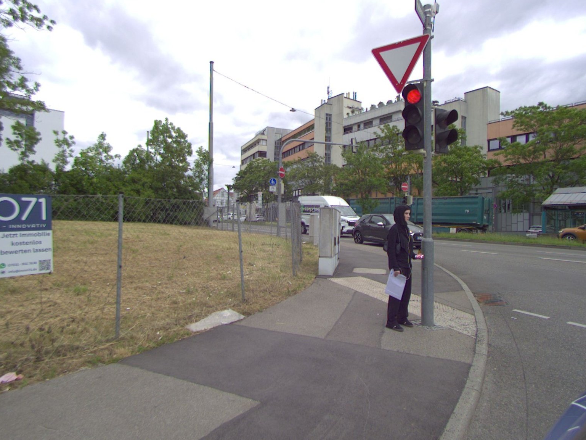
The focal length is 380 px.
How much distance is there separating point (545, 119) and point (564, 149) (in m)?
5.79

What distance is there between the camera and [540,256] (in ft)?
42.3

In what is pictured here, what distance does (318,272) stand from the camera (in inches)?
328

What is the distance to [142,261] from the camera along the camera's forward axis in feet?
24.5

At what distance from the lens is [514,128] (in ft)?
168

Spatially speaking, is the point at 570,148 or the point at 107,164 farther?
the point at 570,148

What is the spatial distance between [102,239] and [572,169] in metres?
43.1

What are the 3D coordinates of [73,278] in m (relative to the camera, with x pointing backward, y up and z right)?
(-5.71, -0.86, -3.39)

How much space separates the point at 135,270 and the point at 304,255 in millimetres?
5398

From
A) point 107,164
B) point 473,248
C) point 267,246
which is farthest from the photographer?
point 107,164

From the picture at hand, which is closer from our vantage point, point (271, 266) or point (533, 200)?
point (271, 266)

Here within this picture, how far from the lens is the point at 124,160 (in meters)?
24.1

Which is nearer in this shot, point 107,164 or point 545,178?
point 107,164

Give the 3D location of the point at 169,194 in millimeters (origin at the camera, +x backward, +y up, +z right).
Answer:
(-23423, 1555, -7770)

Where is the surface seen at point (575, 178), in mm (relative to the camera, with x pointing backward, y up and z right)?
(-37149, 3841, 26963)

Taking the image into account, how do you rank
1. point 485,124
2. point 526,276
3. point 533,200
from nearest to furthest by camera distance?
point 526,276, point 533,200, point 485,124

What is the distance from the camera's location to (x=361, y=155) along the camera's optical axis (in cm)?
3148

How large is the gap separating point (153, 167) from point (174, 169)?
2047 mm

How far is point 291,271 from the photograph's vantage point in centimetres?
797

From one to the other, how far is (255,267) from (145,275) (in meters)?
2.37

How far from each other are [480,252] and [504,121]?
151 ft

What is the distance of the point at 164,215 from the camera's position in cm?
2322

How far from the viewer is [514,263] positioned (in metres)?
10.9
